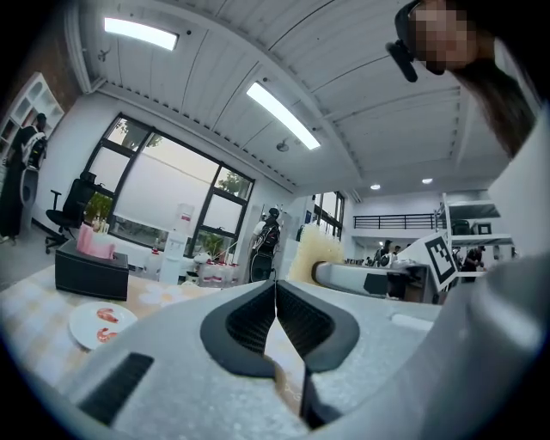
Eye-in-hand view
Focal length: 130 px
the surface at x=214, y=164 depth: 274.5 cm
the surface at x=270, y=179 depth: 349.4 cm
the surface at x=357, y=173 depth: 230.4 cm
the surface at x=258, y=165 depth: 308.2 cm
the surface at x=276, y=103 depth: 122.2 cm
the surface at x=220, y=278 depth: 219.6 cm
